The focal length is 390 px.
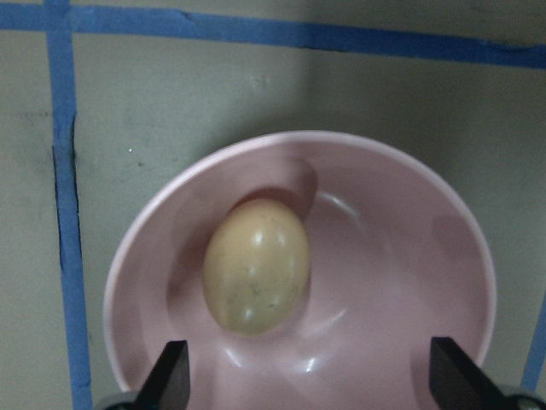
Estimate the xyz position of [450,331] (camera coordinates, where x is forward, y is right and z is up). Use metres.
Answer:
(0.154, 0.068, -0.050)

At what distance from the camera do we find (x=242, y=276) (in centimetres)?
15.0

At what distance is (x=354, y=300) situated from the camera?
0.184 meters

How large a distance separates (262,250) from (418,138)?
0.088 meters

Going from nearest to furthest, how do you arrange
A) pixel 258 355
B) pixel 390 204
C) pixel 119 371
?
pixel 119 371 < pixel 390 204 < pixel 258 355

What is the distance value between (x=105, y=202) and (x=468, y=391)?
15.6 cm

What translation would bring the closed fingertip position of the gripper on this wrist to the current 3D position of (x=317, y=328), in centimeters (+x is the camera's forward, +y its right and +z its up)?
(2.8, 0.8, -0.1)

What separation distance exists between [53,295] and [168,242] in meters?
0.079

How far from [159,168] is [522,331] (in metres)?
0.202

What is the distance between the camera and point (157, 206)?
0.401 feet

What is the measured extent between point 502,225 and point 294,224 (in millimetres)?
109

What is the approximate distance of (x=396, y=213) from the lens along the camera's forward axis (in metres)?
0.159

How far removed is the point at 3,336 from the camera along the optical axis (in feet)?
0.623

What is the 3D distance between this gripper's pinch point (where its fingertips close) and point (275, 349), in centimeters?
3.1

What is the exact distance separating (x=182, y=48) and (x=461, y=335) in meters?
0.158

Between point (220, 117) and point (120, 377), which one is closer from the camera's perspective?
point (120, 377)

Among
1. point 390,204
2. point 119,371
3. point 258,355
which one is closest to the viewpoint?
point 119,371

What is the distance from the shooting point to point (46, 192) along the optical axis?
0.173 metres

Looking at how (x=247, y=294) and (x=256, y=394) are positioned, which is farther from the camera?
(x=256, y=394)

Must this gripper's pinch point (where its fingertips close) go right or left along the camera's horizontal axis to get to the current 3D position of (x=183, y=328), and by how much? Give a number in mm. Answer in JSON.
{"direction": "left", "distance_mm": 52}

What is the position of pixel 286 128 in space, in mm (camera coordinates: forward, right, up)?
(172, 4, 33)

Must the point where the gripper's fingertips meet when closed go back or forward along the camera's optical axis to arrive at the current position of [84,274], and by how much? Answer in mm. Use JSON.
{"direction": "forward", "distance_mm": 24}

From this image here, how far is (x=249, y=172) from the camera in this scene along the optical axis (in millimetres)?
148

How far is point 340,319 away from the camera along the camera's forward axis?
0.186 metres

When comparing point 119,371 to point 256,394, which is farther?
point 256,394

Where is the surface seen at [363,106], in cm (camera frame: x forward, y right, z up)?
(17.2, 3.8, 4.3)

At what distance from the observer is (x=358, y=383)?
0.565 ft
